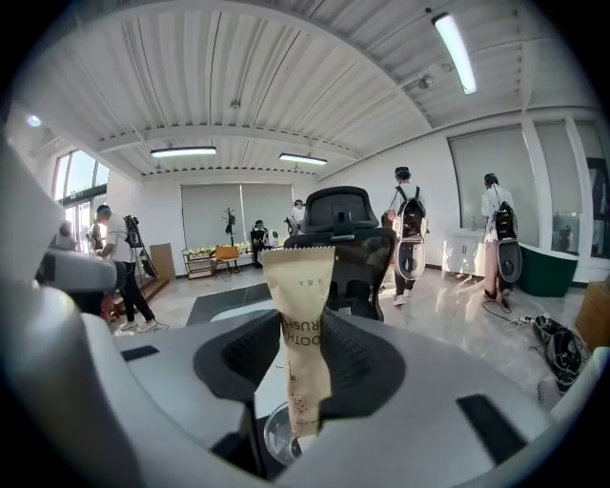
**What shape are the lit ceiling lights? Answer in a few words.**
Long and narrow

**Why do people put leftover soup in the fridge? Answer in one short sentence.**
The cold slows the growth of bacteria, so the soup keeps longer.

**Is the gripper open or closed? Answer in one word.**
Closed

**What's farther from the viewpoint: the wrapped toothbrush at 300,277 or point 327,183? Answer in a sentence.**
Out of the wrapped toothbrush at 300,277 and point 327,183, the one further from the camera is point 327,183.

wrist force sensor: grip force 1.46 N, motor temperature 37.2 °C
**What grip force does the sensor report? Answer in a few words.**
1.46 N

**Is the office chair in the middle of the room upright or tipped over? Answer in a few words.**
It is upright

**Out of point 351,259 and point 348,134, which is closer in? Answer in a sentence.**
Of point 351,259 and point 348,134, the lower depth value goes to point 351,259.

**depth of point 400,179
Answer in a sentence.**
In this image, the depth of point 400,179 is roughly 5.1 feet.

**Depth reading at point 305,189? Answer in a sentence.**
Point 305,189 sits 15.3 feet from the camera.

